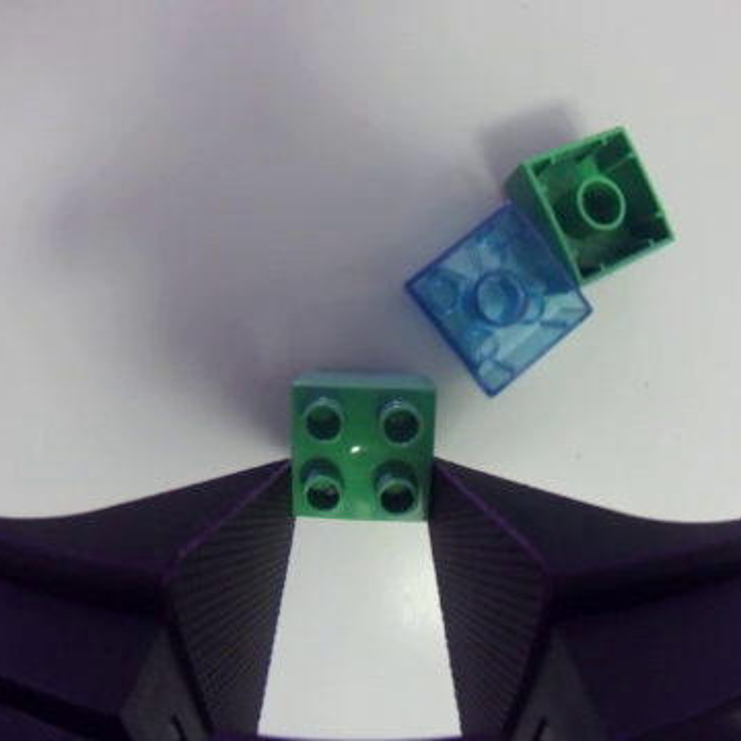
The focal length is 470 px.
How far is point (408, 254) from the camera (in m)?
0.12
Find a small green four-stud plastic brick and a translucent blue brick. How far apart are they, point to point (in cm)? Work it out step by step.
Small green four-stud plastic brick: at (365, 437), depth ~ 9.4 cm
Translucent blue brick: at (499, 299), depth ~ 10.2 cm
Offset across the image ~ 4.2 cm
Depth offset = 10.2 - 9.4 = 0.8 cm
Total distance = sqrt(offset across the image**2 + depth offset**2) = sqrt(4.2**2 + 0.8**2) = 4.3 cm
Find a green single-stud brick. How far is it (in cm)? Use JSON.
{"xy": [600, 202], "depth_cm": 10.2}
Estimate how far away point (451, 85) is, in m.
0.12
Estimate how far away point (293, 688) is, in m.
0.13
